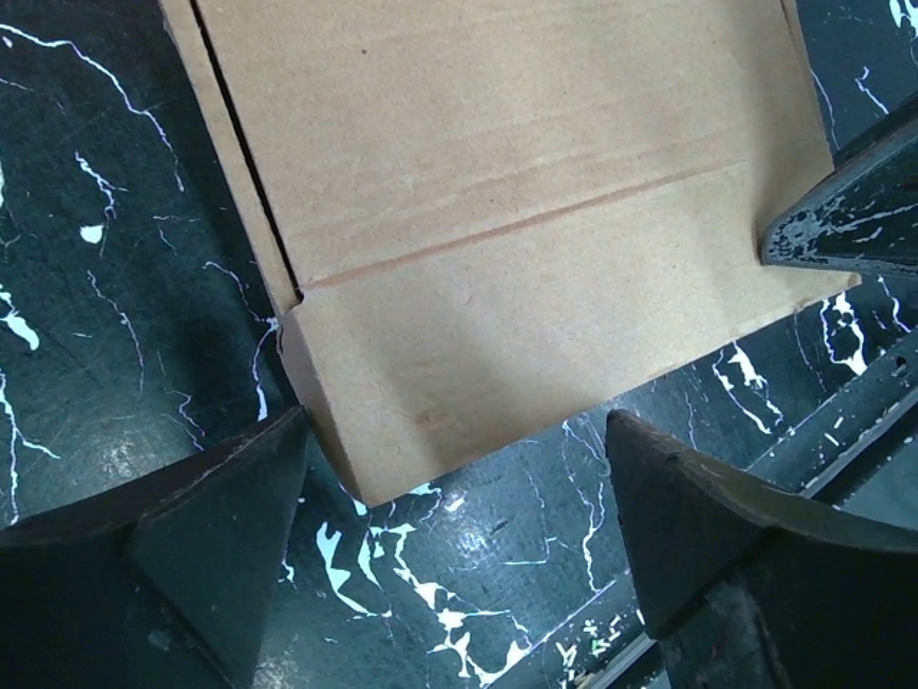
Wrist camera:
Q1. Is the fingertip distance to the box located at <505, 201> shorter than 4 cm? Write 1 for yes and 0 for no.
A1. 0

